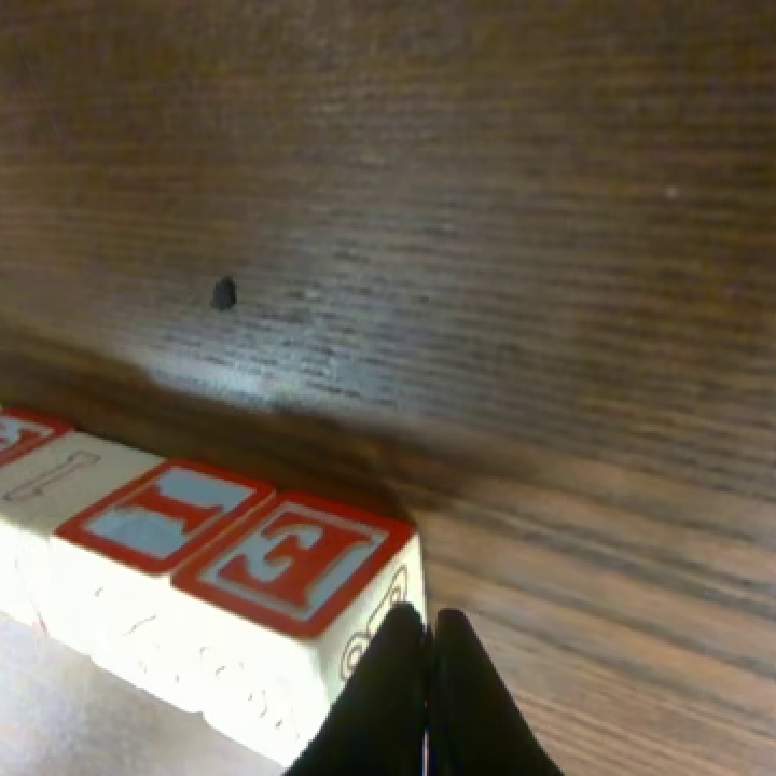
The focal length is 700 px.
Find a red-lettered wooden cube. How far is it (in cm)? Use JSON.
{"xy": [119, 546], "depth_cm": 11.8}
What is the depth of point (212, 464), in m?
0.14
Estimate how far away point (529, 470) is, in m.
0.10
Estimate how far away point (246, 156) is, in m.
0.10
